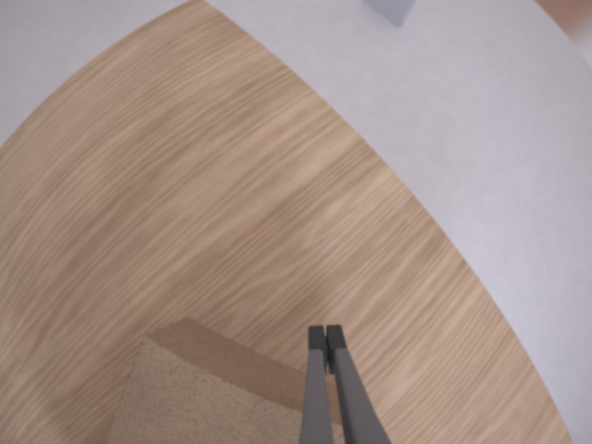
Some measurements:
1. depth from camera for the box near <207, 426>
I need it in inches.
4.5 inches.
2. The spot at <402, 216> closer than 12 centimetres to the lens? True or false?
False.
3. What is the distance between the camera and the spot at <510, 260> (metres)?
1.120 metres.
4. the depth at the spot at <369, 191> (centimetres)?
23.8 centimetres.
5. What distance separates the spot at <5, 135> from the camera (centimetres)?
98.0 centimetres.
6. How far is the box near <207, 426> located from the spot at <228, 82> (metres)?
0.267 metres.
